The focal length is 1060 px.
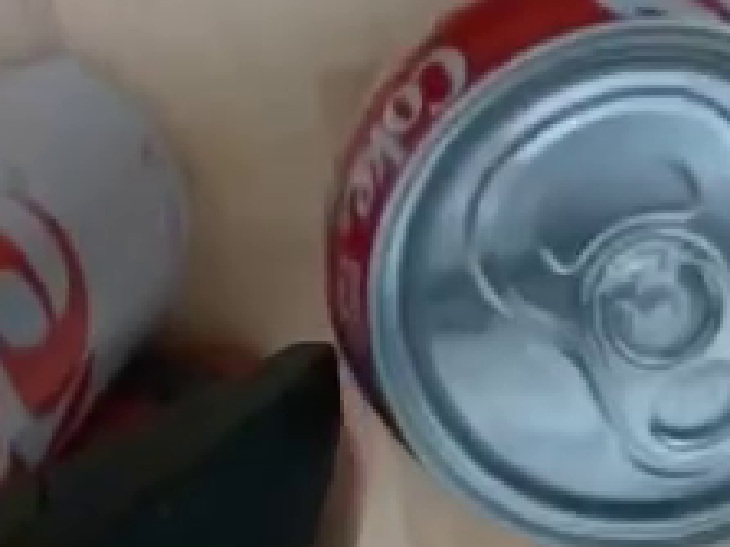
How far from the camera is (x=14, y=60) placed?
0.213 meters

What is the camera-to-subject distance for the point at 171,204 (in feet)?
0.703

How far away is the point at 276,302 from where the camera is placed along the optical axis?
231 millimetres

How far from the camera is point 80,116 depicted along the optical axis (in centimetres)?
19.7

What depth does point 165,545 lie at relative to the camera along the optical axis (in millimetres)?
81

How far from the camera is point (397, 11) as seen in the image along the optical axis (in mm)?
212

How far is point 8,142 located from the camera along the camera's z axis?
0.569 ft

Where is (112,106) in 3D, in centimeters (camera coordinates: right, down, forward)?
(-4.4, -3.1, 20.8)

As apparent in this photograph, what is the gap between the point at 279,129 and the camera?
22.1 centimetres

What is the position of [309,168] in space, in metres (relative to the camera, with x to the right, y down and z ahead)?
(-0.010, -0.021, 0.223)

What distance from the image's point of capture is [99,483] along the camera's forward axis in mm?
81
